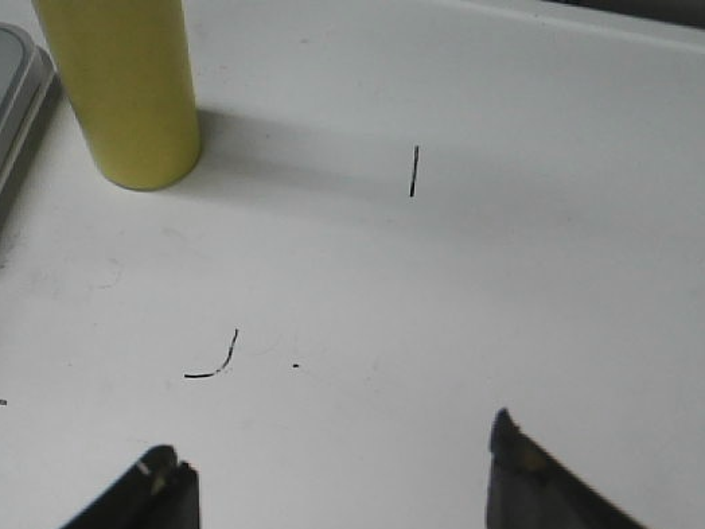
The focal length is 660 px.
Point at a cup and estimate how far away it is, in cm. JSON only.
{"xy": [120, 50], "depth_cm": 28.8}
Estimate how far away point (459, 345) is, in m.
0.357
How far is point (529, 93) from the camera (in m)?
0.439
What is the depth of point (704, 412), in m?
0.351
